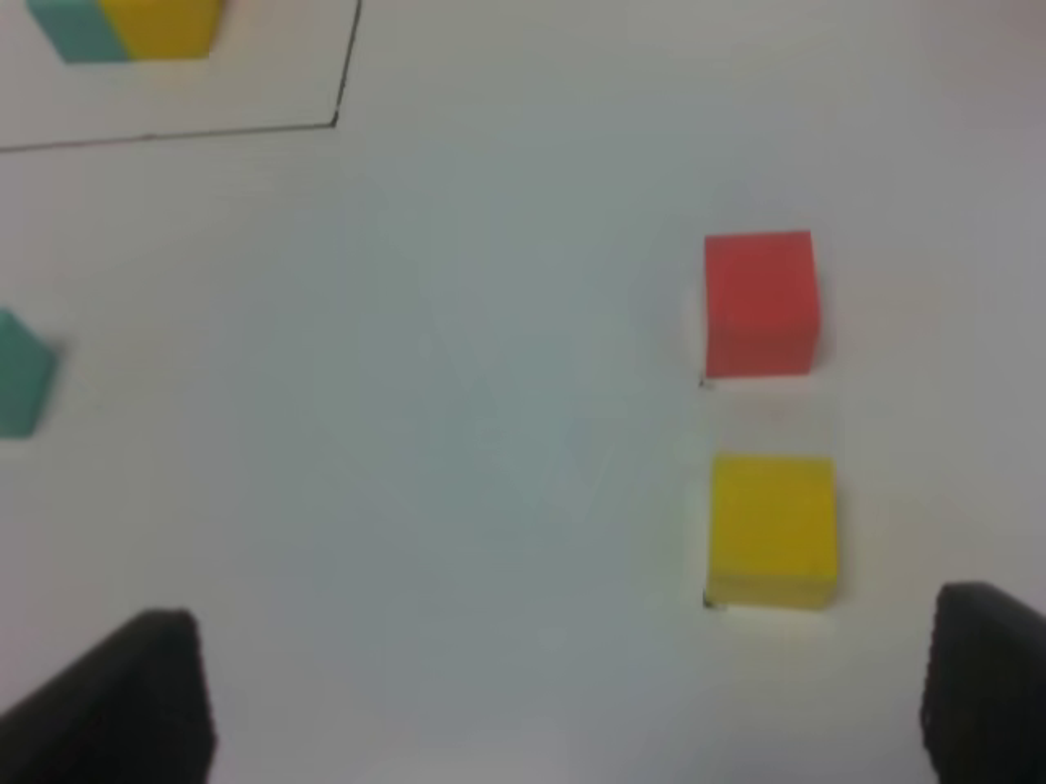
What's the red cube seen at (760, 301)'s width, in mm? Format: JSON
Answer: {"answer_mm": 40}
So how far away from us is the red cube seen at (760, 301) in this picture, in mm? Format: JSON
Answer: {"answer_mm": 366}
